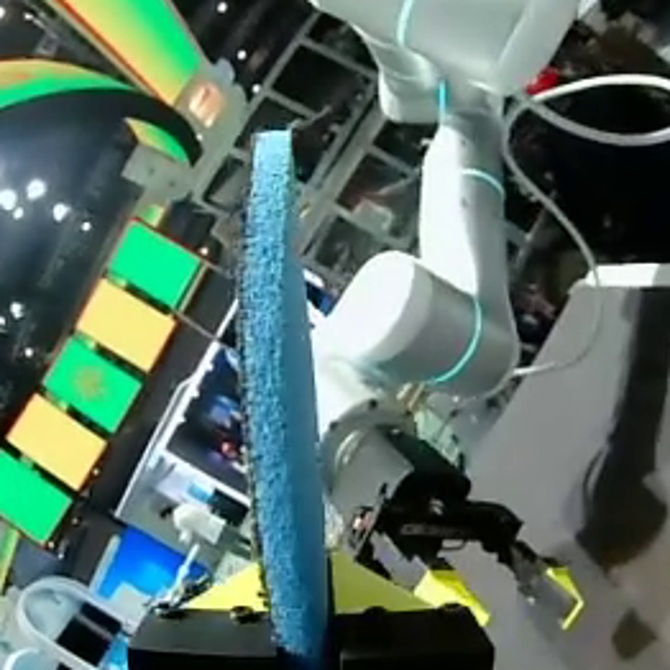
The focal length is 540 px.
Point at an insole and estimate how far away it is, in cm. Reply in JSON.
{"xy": [277, 466], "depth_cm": 8.0}
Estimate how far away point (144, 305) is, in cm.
701.9
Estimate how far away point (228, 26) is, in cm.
663.4
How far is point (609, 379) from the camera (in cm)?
70.3
